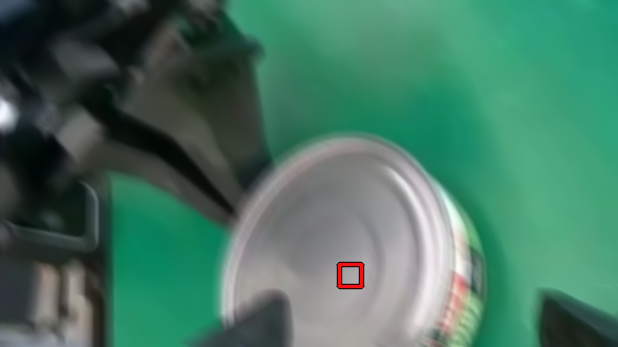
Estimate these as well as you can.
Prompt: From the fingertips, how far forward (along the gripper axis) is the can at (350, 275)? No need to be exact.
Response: 1 in along the approach axis.

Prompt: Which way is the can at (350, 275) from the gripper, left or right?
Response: Should be left.

